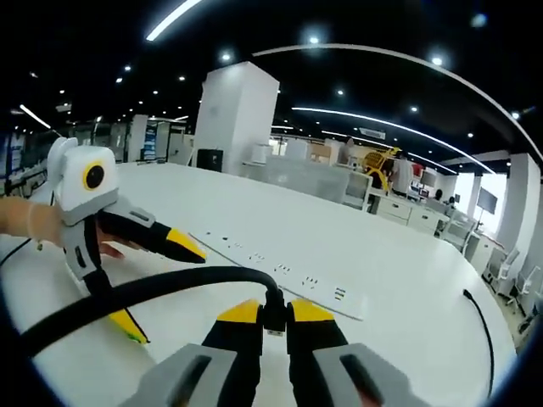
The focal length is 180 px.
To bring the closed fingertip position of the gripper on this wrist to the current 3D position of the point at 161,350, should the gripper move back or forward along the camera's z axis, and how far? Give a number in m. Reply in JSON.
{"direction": "back", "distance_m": 0.032}

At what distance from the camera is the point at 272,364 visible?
112 mm

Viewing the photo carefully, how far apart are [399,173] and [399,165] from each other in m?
0.164

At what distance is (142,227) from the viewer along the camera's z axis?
14.9cm

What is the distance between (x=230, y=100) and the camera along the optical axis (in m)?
2.366

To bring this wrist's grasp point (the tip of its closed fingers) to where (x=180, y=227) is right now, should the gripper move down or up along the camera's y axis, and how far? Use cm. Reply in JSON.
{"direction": "up", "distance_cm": 3.2}

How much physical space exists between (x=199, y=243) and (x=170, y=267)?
2.93 inches

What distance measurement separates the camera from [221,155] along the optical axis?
8.250 ft

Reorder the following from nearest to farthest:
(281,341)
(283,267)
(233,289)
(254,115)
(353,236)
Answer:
(281,341)
(233,289)
(283,267)
(353,236)
(254,115)

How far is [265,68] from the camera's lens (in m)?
2.705

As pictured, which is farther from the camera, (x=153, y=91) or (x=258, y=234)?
(x=153, y=91)

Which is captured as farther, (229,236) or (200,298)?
(229,236)

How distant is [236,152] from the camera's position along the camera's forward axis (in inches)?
105.30

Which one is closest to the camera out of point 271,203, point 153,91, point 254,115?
point 271,203

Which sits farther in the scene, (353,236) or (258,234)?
(353,236)

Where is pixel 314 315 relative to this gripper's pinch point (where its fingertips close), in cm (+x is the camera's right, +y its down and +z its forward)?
(1.2, 0.1, -3.9)

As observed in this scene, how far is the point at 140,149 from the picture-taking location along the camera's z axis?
5553 millimetres

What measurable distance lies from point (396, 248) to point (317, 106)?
503.9 cm

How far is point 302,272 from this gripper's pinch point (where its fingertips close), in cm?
12.5

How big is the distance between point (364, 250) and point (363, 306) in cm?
18.0

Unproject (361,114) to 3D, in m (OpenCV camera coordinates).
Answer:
(2.344, -2.739, 3.860)

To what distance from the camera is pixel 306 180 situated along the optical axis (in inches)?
33.58

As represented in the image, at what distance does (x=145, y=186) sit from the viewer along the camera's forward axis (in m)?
0.556

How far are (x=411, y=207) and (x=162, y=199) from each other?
212.5cm

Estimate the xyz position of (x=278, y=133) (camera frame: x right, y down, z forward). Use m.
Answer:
(0.161, -2.690, 5.454)

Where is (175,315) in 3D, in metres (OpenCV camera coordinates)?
(-0.097, 0.098, 0.137)

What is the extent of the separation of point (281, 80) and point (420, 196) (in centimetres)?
447.2
